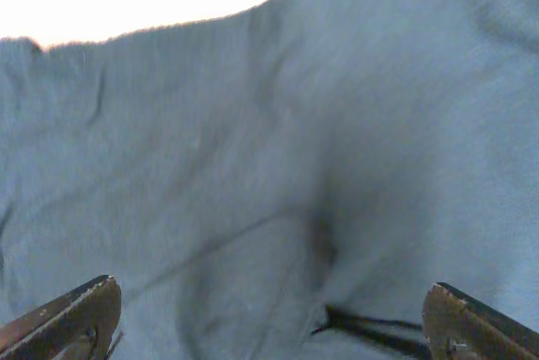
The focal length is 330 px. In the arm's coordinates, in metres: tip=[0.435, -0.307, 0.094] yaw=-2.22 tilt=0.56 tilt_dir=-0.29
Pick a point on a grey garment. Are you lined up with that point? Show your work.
Grey garment: at (281, 159)
Going straight down, the gripper lands at: (309, 247)
Gap right in the picture ≈ -0.017 m
Gap up in the picture ≈ 0.052 m
Picture right, in the arm's axes = (cos(yaw), sin(yaw)) = (cos(-2.22), sin(-2.22)) = (-0.605, -0.797)
Picture up, in the arm's axes = (-sin(yaw), cos(yaw)) = (0.797, -0.605)
Move = gap right × picture right + gap up × picture up = -0.017 × (-0.605, -0.797) + 0.052 × (0.797, -0.605) = (0.052, -0.018) m
Goal = tip + move = (0.435, -0.307) + (0.052, -0.018) = (0.487, -0.325) m
Length of the move = √(0.052² + (-0.018)²) = 0.055 m
Lined up (within 0.02 m)? 0.055 ≥ 0.02, so no
